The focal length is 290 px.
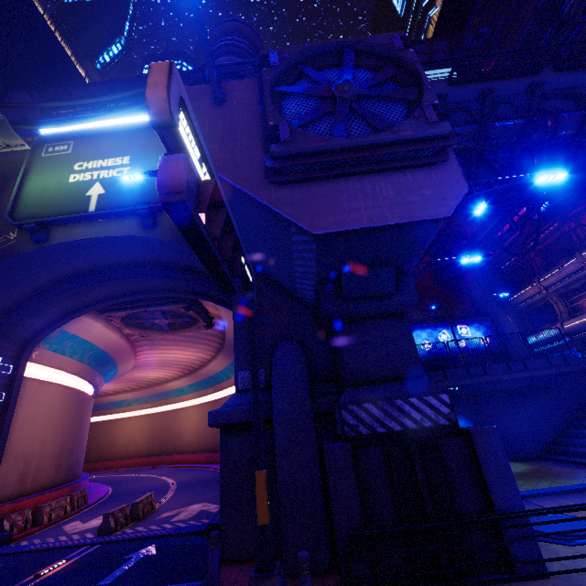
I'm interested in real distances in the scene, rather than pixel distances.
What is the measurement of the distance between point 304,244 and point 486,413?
16872 millimetres

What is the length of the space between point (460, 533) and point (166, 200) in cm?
750

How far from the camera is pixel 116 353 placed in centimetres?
2505

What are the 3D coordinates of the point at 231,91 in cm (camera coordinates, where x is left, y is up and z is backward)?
(190, 621, -902)

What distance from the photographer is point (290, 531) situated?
719cm

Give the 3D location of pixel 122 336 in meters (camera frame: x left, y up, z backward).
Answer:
(13.45, -3.43, -23.08)

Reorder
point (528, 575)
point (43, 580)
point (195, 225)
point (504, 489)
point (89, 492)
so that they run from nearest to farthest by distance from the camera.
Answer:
point (195, 225), point (528, 575), point (504, 489), point (43, 580), point (89, 492)

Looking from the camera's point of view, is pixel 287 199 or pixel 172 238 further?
pixel 172 238

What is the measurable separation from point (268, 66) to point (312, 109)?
6.64 feet

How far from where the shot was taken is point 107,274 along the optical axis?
1555cm

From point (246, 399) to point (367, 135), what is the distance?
8486mm

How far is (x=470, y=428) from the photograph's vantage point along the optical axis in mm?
7035

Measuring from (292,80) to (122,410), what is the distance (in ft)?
189

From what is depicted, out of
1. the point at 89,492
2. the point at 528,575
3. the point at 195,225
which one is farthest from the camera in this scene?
the point at 89,492

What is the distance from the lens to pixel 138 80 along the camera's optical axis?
38.6m

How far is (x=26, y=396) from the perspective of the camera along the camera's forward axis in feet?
56.2

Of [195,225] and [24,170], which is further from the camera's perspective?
[24,170]

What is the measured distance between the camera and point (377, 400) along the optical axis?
25.3ft

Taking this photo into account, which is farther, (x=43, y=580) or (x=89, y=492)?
(x=89, y=492)

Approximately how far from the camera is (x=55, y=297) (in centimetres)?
1528

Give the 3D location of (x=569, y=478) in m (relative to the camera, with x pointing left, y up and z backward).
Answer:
(-11.01, -7.40, -11.69)

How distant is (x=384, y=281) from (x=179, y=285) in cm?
1205

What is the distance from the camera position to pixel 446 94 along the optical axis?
9133mm
